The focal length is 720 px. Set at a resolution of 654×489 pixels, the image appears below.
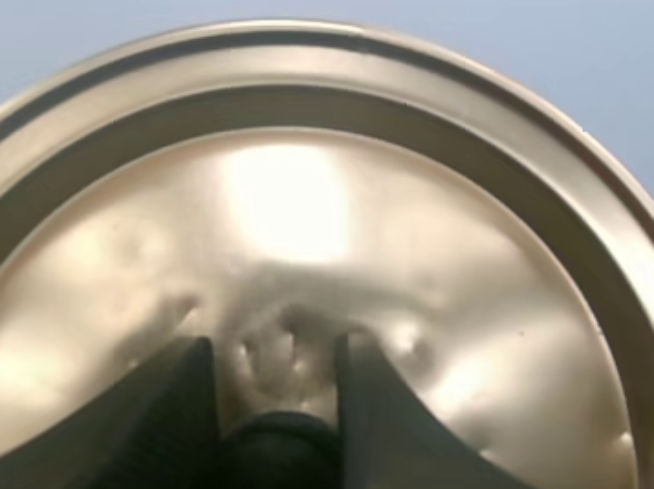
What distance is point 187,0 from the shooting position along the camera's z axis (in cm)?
36.8

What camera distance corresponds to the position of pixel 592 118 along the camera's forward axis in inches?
15.92

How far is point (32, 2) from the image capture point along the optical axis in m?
0.362

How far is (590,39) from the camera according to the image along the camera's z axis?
0.399 meters

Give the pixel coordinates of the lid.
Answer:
(295, 193)

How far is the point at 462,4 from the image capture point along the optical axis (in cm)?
38.9

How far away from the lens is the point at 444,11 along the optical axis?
15.30 inches

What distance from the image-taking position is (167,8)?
1.203 feet

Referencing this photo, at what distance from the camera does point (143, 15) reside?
1.198 feet

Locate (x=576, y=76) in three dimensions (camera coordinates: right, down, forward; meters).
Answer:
(0.144, -0.097, 0.400)
